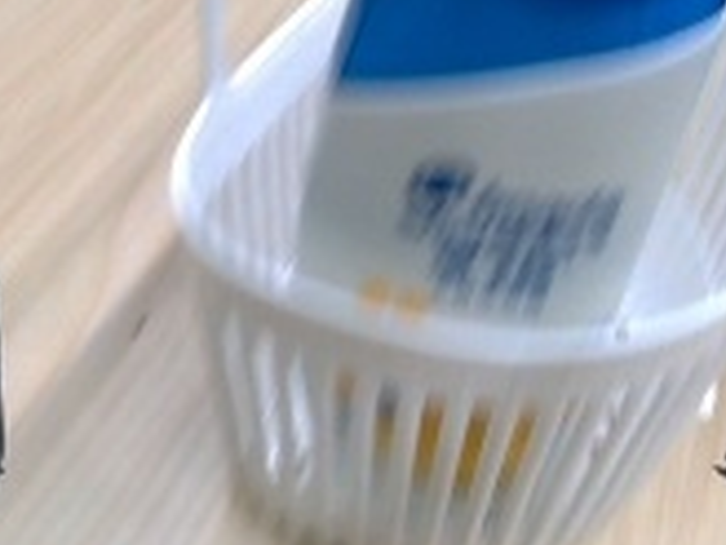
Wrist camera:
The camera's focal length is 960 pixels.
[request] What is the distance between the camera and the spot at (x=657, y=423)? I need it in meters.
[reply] about 0.194 m
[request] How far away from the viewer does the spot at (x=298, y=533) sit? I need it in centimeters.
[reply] about 23.9 cm
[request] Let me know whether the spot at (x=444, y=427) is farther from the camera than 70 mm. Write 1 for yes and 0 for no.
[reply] 1
